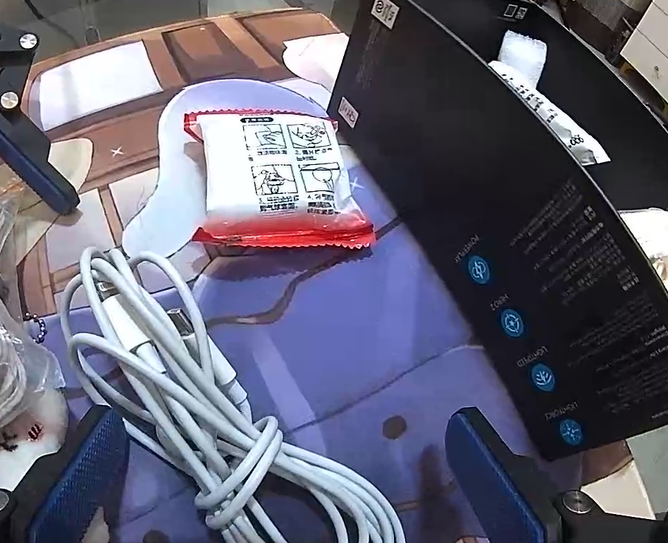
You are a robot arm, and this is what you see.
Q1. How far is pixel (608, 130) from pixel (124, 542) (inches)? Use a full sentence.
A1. Between pixel (608, 130) and pixel (124, 542), the distance is 10.1 inches.

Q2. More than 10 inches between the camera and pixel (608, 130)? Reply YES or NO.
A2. NO

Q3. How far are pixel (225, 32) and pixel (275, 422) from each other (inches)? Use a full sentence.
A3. Pixel (225, 32) and pixel (275, 422) are 8.2 inches apart.

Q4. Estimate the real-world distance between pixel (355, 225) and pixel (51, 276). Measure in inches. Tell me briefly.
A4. Straight-line distance, pixel (355, 225) to pixel (51, 276): 4.3 inches.

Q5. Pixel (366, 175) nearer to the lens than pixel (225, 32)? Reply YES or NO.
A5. YES

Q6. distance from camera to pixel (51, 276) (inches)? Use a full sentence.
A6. From the viewpoint of this photo, pixel (51, 276) is 5.0 inches away.

